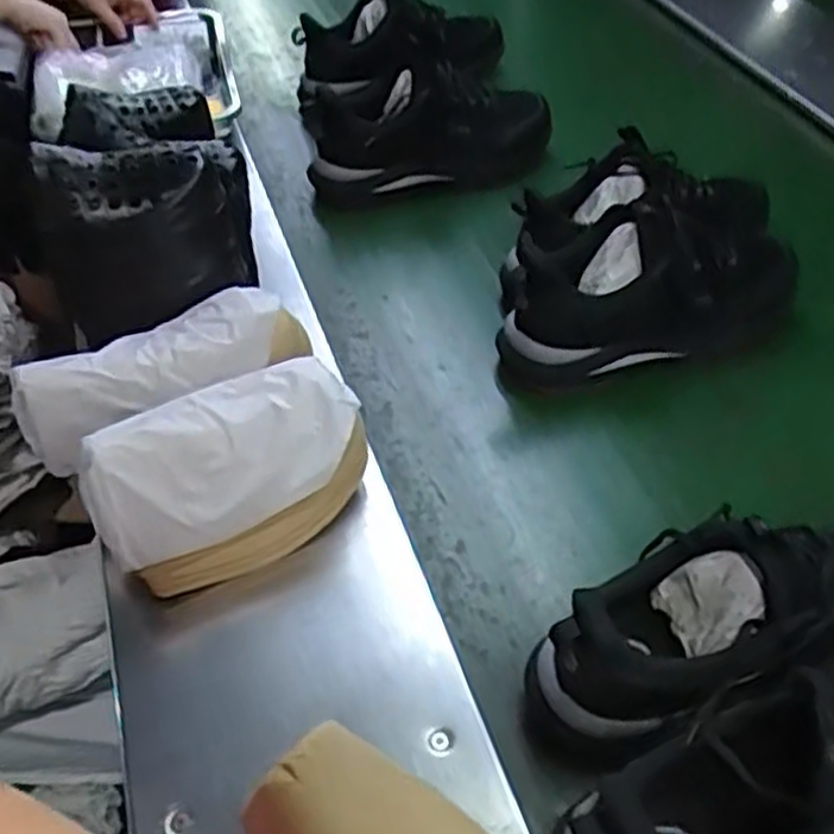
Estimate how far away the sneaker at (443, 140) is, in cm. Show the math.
Opposite edges: (314, 140), (551, 111)
Actual span across the line of sight ≈ 29.2 cm
Span in pixels = √((551 - 314)² + (140 - 111)²) = 239 px
Focal length ≈ 860 px
Distance = focal length · actual span / span in pixels = 860 · 29.2 / 239 = 105.1 cm
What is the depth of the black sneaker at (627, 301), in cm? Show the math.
Opposite edges: (496, 336), (797, 269)
Actual span across the line of sight ≈ 30.3 cm
Span in pixels = √((797 - 496)² + (336 - 269)²) = 308 px
Distance = focal length · actual span / span in pixels = 860 · 30.3 / 308 = 84.6 cm
